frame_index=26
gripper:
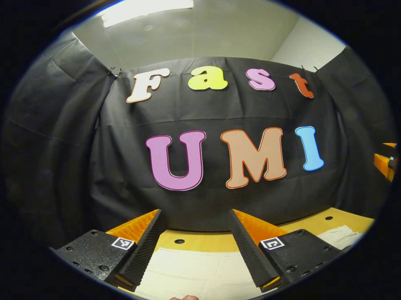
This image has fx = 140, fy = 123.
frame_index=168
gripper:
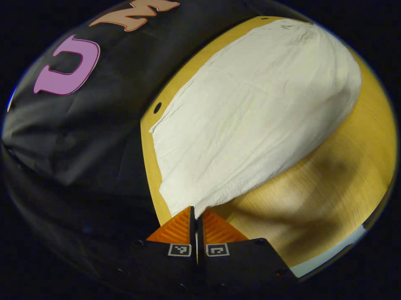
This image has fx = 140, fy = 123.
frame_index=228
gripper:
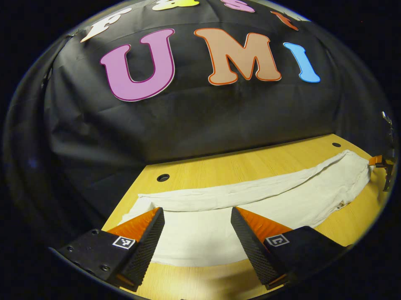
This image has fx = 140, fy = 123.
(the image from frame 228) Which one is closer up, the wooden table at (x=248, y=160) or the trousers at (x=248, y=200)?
The trousers are closer to the camera.
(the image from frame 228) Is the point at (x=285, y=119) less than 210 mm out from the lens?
no
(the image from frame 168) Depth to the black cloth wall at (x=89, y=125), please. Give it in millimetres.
Looks like 368 mm.
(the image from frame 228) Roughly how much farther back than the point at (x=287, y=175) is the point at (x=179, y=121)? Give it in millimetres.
It's 135 mm deeper.
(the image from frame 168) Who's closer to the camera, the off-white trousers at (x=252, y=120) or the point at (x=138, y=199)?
Closer: the off-white trousers at (x=252, y=120)
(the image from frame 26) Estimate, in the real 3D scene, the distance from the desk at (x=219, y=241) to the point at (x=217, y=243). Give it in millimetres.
It's about 14 mm.
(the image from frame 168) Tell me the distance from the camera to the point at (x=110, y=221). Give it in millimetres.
Depth: 386 mm.
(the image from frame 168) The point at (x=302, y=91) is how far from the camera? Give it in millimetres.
Somewhere near 121 mm.
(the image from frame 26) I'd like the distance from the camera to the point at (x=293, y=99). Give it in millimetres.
Maybe 612 mm.
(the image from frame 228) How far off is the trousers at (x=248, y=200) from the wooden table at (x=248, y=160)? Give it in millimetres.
Around 232 mm, point to point.
